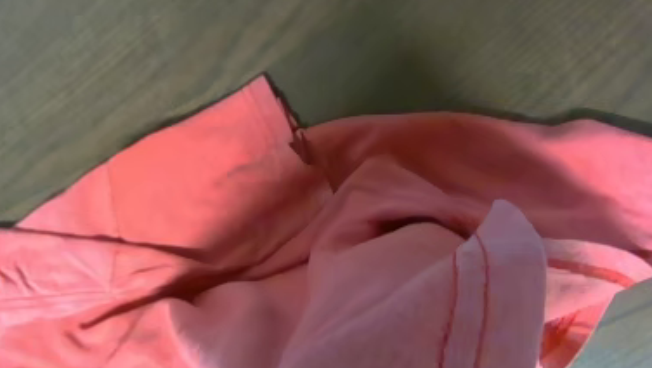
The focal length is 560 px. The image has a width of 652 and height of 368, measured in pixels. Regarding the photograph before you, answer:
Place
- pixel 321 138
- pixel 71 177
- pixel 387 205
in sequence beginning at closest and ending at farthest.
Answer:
1. pixel 387 205
2. pixel 321 138
3. pixel 71 177

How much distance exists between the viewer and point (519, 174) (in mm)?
362

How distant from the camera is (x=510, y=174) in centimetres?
36.3

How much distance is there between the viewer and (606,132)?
0.352 metres

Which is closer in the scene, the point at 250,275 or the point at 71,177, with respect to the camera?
the point at 250,275

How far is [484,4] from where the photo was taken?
1.262ft

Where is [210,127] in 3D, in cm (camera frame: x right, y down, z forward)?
(-8.6, -4.2, 41.6)

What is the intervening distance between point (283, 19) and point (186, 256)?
0.614 feet

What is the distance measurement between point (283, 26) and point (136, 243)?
0.647 ft

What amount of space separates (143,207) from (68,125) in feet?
0.319

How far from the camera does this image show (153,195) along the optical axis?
16.59 inches

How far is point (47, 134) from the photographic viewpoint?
44.8cm

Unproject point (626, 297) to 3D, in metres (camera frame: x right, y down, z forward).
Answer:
(0.183, 0.070, 0.355)

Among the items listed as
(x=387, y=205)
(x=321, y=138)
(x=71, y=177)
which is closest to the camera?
(x=387, y=205)

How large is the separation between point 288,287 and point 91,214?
17.6 centimetres

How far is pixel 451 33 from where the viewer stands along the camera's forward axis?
38.8 cm

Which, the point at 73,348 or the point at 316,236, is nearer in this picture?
the point at 316,236

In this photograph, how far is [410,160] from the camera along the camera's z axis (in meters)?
0.379

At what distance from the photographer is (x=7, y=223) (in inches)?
17.73

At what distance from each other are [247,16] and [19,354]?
0.329 meters

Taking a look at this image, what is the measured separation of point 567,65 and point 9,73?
429 mm

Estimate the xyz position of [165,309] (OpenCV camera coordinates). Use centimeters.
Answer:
(-11.9, 9.3, 40.4)

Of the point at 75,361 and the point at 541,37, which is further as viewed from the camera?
the point at 75,361
